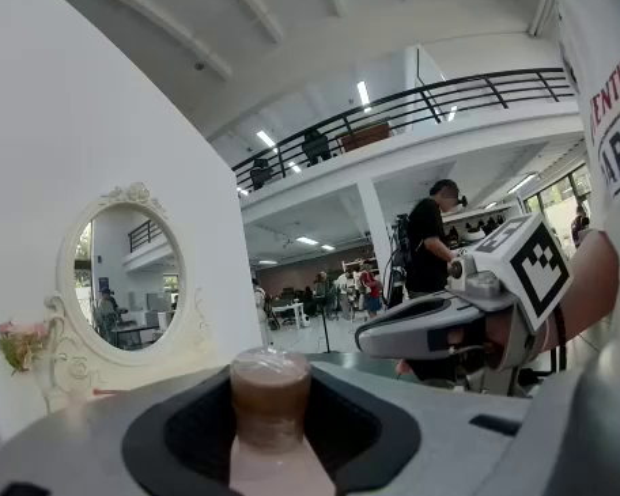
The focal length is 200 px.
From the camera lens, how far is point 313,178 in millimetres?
3200

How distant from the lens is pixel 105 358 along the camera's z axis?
39.1 cm

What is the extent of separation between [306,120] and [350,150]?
2.31 meters

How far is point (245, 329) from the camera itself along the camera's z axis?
114.9cm

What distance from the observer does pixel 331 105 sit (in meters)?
4.55

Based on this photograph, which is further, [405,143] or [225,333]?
[405,143]

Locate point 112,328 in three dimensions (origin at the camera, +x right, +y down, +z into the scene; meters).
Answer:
(-0.661, 0.271, 0.463)

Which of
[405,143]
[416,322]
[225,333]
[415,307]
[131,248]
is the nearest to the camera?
[416,322]

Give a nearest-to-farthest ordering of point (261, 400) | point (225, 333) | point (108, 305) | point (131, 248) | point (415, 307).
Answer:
point (261, 400), point (415, 307), point (108, 305), point (131, 248), point (225, 333)

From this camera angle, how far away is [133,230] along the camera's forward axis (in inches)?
25.28

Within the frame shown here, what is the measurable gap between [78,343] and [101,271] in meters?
0.26

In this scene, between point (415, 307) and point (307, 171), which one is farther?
point (307, 171)

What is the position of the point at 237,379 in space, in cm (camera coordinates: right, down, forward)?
(-3.0, 5.8, 7.5)

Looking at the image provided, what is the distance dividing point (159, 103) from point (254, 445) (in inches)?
57.73

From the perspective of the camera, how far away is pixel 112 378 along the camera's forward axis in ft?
1.29

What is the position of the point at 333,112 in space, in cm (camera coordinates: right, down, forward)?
(70.1, -334.9, 473.6)

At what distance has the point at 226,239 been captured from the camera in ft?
3.90

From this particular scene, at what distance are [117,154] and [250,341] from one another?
1234 mm

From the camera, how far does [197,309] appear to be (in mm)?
826

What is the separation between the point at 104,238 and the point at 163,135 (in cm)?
67.2

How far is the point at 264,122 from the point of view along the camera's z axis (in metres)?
4.58

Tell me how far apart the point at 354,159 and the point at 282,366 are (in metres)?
3.27
